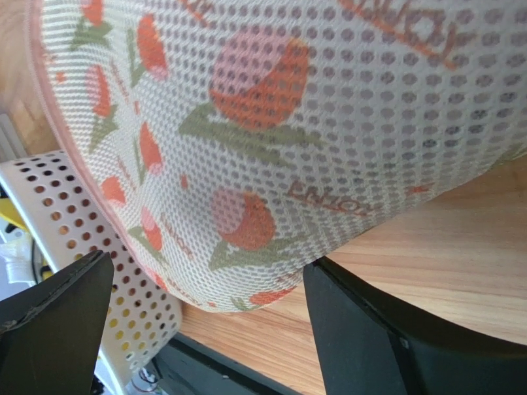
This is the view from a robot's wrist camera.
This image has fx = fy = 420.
fingertips → the fabric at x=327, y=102 ... 7.2 centimetres
